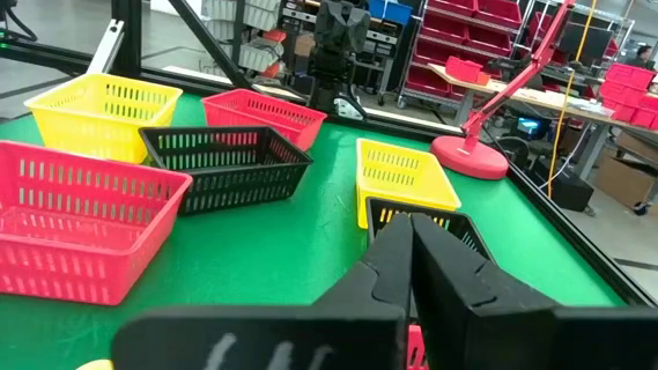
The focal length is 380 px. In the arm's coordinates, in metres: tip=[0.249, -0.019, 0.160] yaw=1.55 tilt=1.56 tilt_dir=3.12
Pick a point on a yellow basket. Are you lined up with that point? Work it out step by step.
Yellow basket: pixel (94, 125)
Spot straight below the gripper: below the picture
Gap right in the picture ~ -0.276 m
Gap up in the picture ~ 0.264 m
Picture right, in the arm's axes = (cos(yaw), sin(yaw)) = (cos(1.55), sin(1.55)) = (0.021, 1.000)
Picture up, in the arm's axes = (-sin(yaw), cos(yaw)) = (-1.000, 0.021)
Move = gap right * picture right + gap up * picture up = -0.276 * (0.021, 1.000) + 0.264 * (-1.000, 0.021) = (-0.270, -0.270) m
New position = tip + move = (0.249, -0.019) + (-0.270, -0.270) = (-0.021, -0.289) m
Distance to move = sqrt((-0.270)**2 + (-0.270)**2) = 0.382 m
Lined up (within 0.02 m)? 0.382 >= 0.02, so no
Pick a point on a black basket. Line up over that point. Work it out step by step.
Black basket: pixel (224, 148)
Spot straight below the gripper: below the picture
Gap right in the picture ~ -0.164 m
Gap up in the picture ~ 0.323 m
Picture right, in the arm's axes = (cos(yaw), sin(yaw)) = (cos(1.55), sin(1.55)) = (0.021, 1.000)
Picture up, in the arm's axes = (-sin(yaw), cos(yaw)) = (-1.000, 0.021)
Move = gap right * picture right + gap up * picture up = -0.164 * (0.021, 1.000) + 0.323 * (-1.000, 0.021) = (-0.326, -0.157) m
New position = tip + move = (0.249, -0.019) + (-0.326, -0.157) = (-0.077, -0.176) m
Distance to move = sqrt((-0.326)**2 + (-0.157)**2) = 0.362 m
Lined up before the move (within 0.02 m)? 0.362 >= 0.02, so no
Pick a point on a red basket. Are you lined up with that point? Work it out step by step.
Red basket: pixel (88, 208)
Spot straight below the gripper: below the picture
Gap right in the picture ~ -0.221 m
Gap up in the picture ~ 0.176 m
Picture right, in the arm's axes = (cos(yaw), sin(yaw)) = (cos(1.55), sin(1.55)) = (0.021, 1.000)
Picture up, in the arm's axes = (-sin(yaw), cos(yaw)) = (-1.000, 0.021)
Move = gap right * picture right + gap up * picture up = -0.221 * (0.021, 1.000) + 0.176 * (-1.000, 0.021) = (-0.181, -0.217) m
New position = tip + move = (0.249, -0.019) + (-0.181, -0.217) = (0.068, -0.236) m
Distance to move = sqrt((-0.181)**2 + (-0.217)**2) = 0.283 m
Lined up (within 0.02 m)? 0.283 >= 0.02, so no
